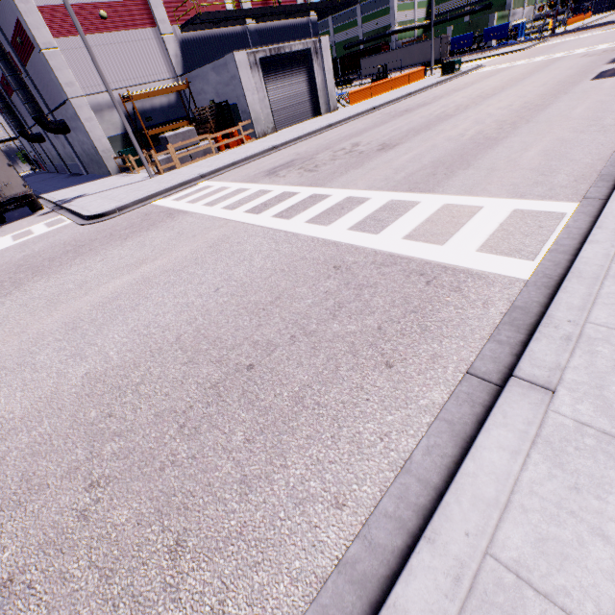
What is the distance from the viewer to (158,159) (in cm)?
1797

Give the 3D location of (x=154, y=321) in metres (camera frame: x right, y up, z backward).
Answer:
(-2.80, -0.25, -5.62)

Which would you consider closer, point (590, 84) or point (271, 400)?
point (271, 400)

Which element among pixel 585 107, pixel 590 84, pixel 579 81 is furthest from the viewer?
pixel 579 81

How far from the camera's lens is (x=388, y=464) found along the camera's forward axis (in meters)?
2.78

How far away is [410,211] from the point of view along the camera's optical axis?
7055mm

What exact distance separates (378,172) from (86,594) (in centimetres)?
1095

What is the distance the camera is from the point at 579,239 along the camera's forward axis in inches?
186

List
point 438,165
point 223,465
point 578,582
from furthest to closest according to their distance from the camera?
point 438,165
point 223,465
point 578,582

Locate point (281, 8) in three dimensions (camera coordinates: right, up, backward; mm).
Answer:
(-2161, 24473, -25141)

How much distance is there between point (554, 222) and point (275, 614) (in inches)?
263

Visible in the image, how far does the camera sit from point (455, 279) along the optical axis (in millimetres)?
4723

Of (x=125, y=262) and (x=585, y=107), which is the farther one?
(x=585, y=107)

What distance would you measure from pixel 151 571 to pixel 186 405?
1651mm

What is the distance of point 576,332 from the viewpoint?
10.2 ft

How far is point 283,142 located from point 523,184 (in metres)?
14.6

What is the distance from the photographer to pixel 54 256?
10383 mm

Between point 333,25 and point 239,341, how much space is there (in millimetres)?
93187

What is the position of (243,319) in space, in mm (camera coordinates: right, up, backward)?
(-1054, -198, -5070)

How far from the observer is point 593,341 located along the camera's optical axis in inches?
119

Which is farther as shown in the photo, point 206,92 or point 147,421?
point 206,92

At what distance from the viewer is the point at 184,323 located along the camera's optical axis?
17.6 feet

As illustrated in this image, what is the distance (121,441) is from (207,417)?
3.41 ft
